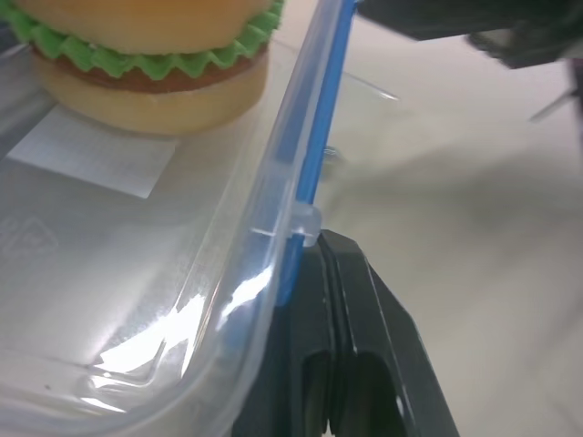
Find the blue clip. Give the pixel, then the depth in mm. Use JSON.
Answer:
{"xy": [313, 146], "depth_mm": 94}

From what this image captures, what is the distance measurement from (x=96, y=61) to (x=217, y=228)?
0.076m

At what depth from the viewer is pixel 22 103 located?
15.3 centimetres

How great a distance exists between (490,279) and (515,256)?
2.4 cm

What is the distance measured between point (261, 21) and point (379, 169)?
94 millimetres

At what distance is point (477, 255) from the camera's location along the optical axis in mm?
171

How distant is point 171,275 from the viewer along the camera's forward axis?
142 mm

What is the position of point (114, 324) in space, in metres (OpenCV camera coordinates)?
(-0.064, 0.038, 0.130)

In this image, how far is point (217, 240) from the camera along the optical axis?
15.2 cm

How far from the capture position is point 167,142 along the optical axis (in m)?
0.166

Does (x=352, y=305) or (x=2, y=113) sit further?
(x=2, y=113)

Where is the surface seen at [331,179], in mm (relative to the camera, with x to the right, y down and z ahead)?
(20, -20, 178)

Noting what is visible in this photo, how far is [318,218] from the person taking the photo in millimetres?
79

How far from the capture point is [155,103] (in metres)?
0.137

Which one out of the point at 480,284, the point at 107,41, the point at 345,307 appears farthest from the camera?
the point at 480,284

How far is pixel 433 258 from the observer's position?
165mm

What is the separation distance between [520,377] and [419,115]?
0.156m

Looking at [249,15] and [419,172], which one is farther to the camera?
[419,172]
